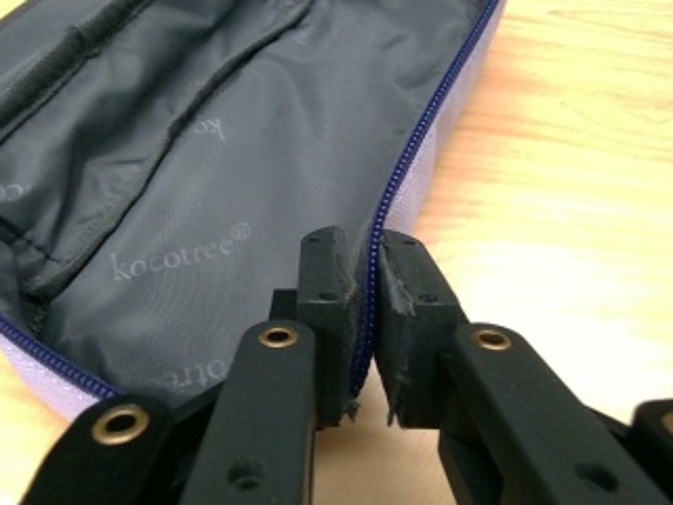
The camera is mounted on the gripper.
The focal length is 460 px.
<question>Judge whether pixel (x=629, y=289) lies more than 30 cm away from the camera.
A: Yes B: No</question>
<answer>B: No</answer>
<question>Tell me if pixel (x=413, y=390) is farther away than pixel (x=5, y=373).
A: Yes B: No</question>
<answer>B: No</answer>
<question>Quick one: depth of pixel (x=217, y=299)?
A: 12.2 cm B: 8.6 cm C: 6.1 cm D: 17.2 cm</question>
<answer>A: 12.2 cm</answer>
